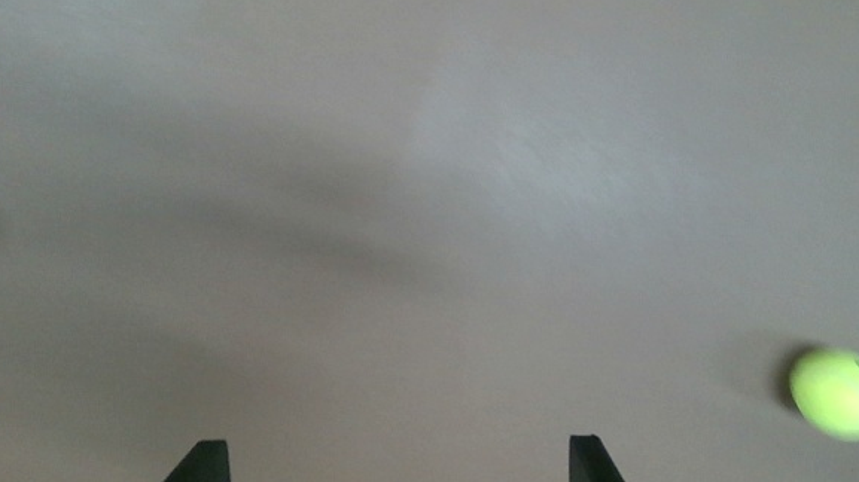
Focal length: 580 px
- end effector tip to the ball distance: 17.4in
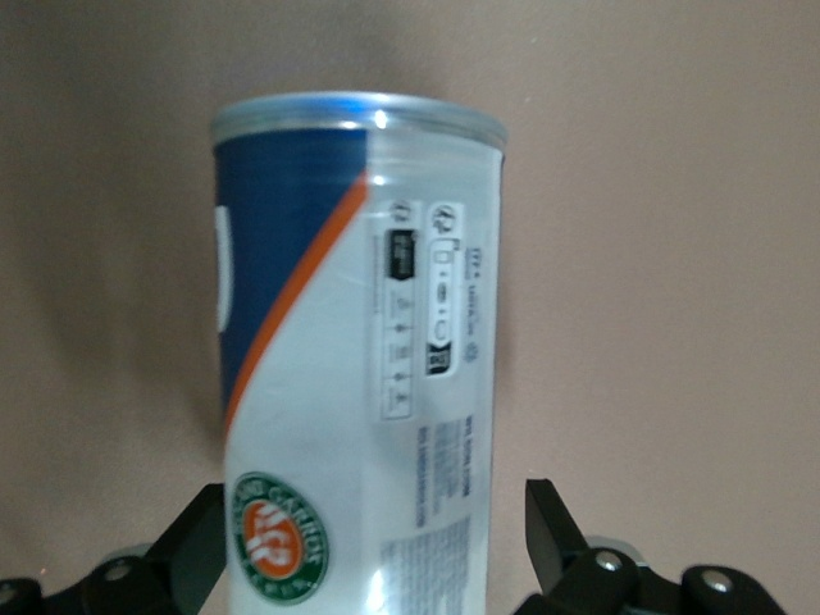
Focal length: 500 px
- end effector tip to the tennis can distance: 3.3in
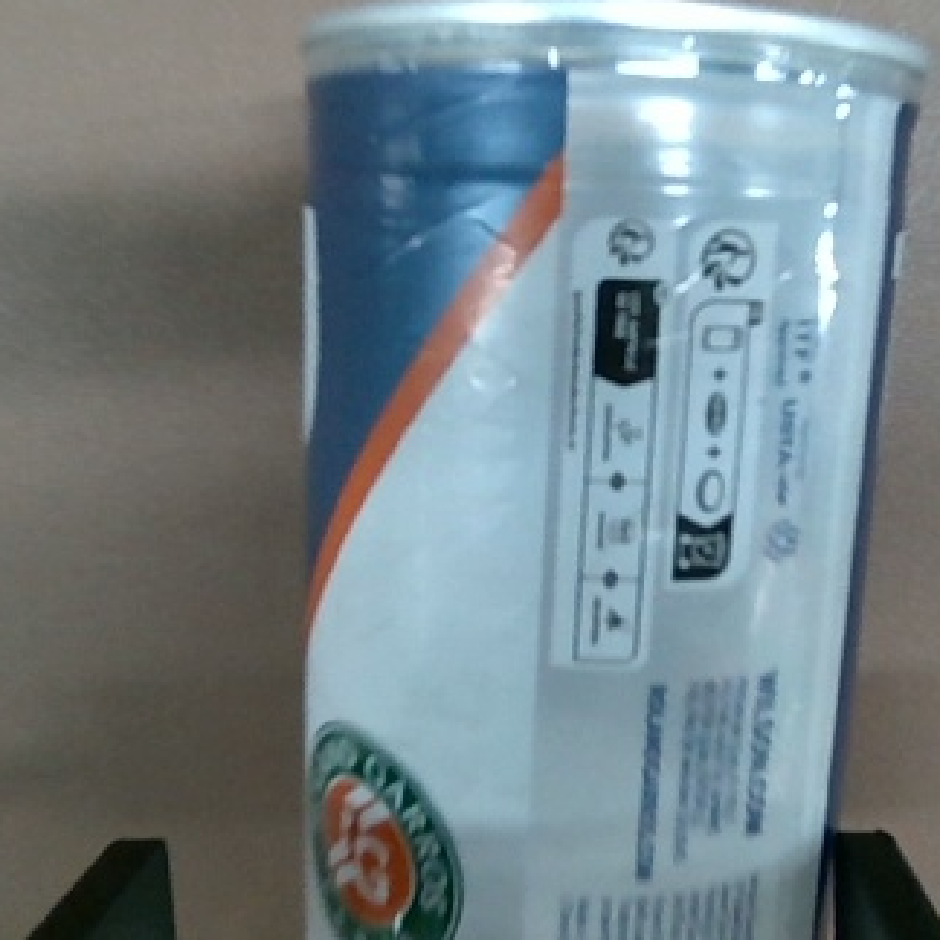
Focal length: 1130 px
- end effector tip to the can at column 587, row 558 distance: 2.7in
